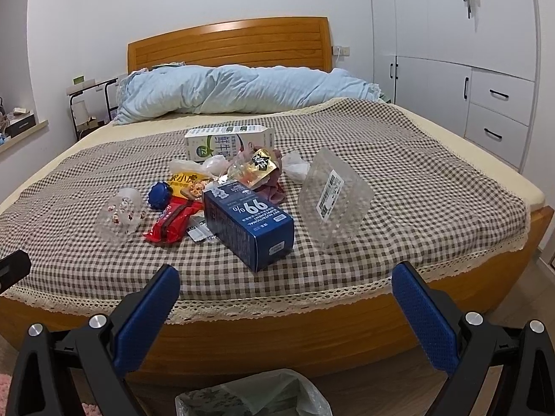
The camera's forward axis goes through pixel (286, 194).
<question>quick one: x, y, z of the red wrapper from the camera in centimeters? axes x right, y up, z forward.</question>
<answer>(-18.3, -6.1, 37.6)</answer>
